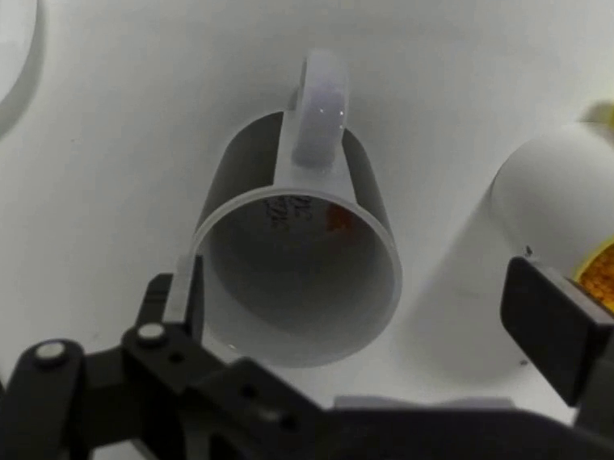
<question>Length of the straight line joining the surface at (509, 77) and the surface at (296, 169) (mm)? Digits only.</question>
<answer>132</answer>
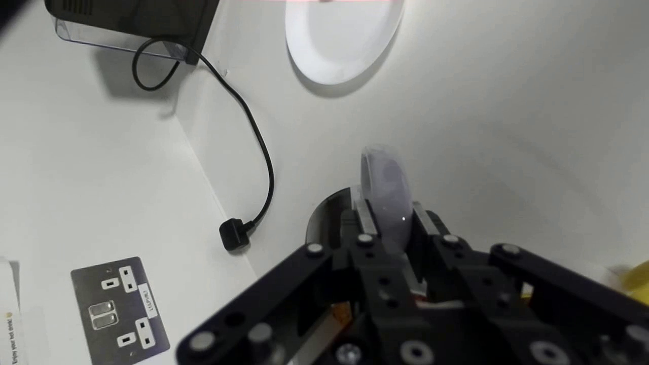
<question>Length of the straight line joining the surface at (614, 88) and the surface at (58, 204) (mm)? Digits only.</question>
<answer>650</answer>
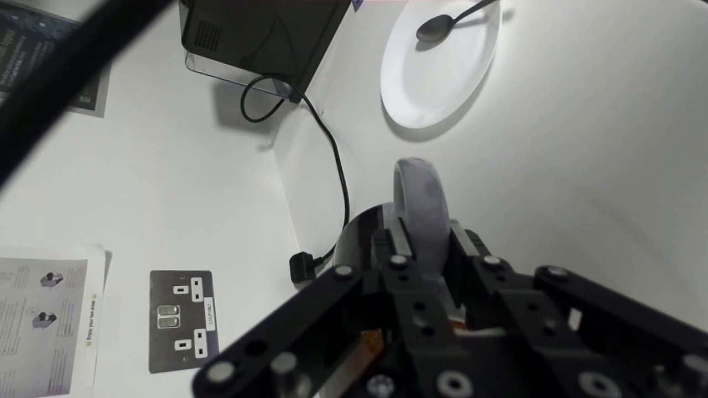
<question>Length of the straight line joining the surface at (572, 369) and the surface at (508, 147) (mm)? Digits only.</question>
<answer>326</answer>
